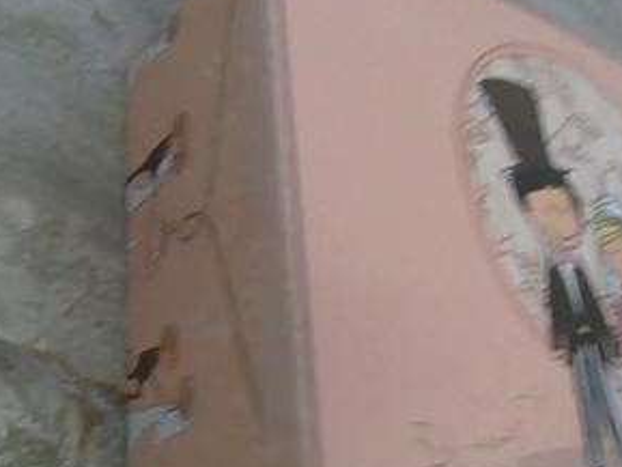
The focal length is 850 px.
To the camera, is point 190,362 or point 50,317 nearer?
point 190,362

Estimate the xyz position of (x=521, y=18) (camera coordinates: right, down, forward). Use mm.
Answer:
(69, -70, 285)

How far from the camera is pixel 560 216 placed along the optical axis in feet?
0.834

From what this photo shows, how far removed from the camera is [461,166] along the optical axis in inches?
9.15

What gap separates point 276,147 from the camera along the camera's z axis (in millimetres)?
197

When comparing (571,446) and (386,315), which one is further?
(571,446)

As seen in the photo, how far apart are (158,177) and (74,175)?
0.029 meters

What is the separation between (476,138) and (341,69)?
4.8 cm

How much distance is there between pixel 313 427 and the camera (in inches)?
6.65

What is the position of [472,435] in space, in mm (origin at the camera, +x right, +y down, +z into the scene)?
(37, 47, 195)

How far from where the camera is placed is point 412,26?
0.244m

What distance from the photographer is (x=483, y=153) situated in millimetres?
241

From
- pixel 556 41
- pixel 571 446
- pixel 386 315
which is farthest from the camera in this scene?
pixel 556 41

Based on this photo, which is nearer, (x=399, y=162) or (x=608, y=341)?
(x=399, y=162)

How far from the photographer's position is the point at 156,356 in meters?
0.227

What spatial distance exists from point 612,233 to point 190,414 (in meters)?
0.146

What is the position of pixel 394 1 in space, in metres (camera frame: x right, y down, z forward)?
(0.023, -0.065, 0.244)

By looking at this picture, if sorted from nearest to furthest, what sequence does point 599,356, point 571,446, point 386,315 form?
point 386,315
point 571,446
point 599,356

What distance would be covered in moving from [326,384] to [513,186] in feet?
0.327

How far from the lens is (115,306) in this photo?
24.9 cm

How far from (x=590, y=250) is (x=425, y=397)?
0.308 ft

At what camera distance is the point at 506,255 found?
0.230m

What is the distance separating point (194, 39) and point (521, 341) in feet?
0.408
